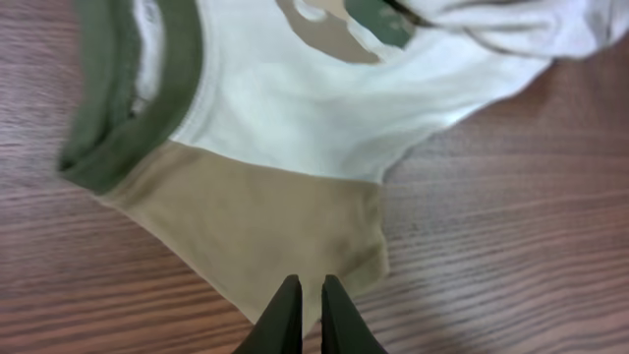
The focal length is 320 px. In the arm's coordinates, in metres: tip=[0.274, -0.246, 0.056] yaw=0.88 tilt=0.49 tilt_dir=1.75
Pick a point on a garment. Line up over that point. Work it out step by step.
Garment: pixel (260, 101)
Where the gripper would land: (268, 233)
Error right in the image: about -0.004 m
Error up in the image: about 0.065 m
Image right, in the arm's axes = (cos(yaw), sin(yaw)) = (cos(0.88), sin(0.88)) = (0.637, 0.771)
Image up, in the arm's axes = (-sin(yaw), cos(yaw)) = (-0.771, 0.637)
Move = error right * image right + error up * image up = -0.004 * (0.637, 0.771) + 0.065 * (-0.771, 0.637) = (-0.053, 0.038) m
Target = tip + move = (0.274, -0.246) + (-0.053, 0.038) = (0.221, -0.208) m
Length of the move = sqrt((-0.053)^2 + 0.038^2) = 0.065 m
Lined up before the move (within 0.02 m)? 0.065 >= 0.02, so no
